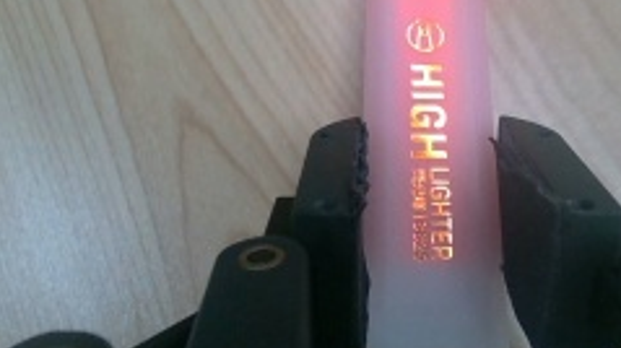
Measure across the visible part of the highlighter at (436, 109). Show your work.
Actual size ~ 2.0 cm
Edges: (364, 112), (488, 108)
Size in the image = sqrt((488 - 364)**2 + (112 - 108)**2) = 124 px
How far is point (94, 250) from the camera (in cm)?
11.5
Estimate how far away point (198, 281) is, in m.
0.113
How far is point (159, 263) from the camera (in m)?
0.114
